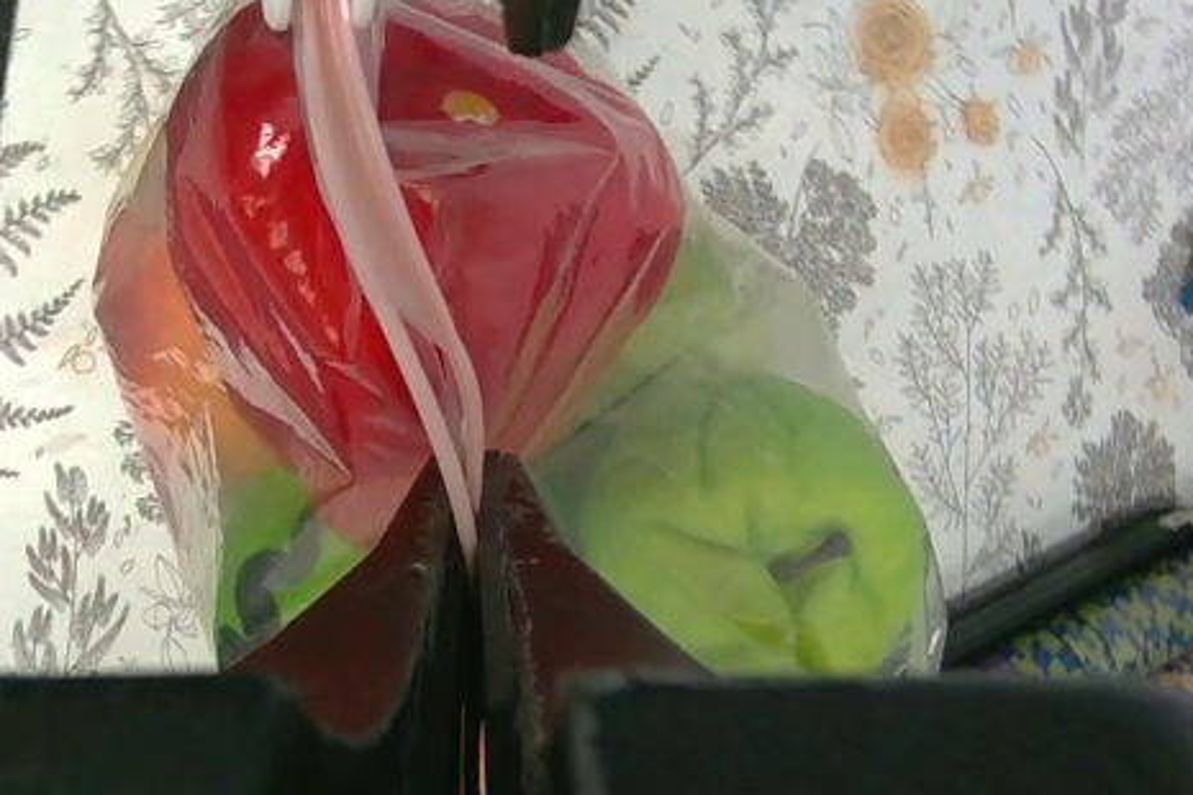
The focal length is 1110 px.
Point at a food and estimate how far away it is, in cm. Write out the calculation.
Location: (747, 516)
Edge pixels: (603, 456), (918, 600)
Apparent size = √((918 − 603)² + (600 − 456)²) = 346 px
Real size ≈ 6.7 cm
Depth = focal length × real size / apparent size = 1110 × 6.7 / 346 = 21.5 cm
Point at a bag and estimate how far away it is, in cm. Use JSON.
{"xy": [422, 278], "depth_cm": 11.7}
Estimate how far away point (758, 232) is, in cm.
44.9
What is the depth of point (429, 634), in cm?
8.6
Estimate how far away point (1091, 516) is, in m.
0.502
